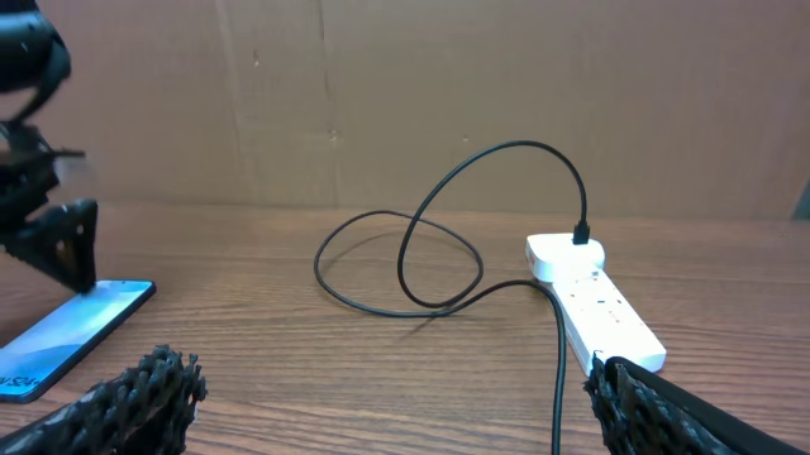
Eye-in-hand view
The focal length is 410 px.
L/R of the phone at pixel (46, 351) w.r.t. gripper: Left.
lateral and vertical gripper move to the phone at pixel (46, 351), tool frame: 31.1 centimeters left; 17.6 centimeters down.
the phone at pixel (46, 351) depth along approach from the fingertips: 20.3 centimeters.
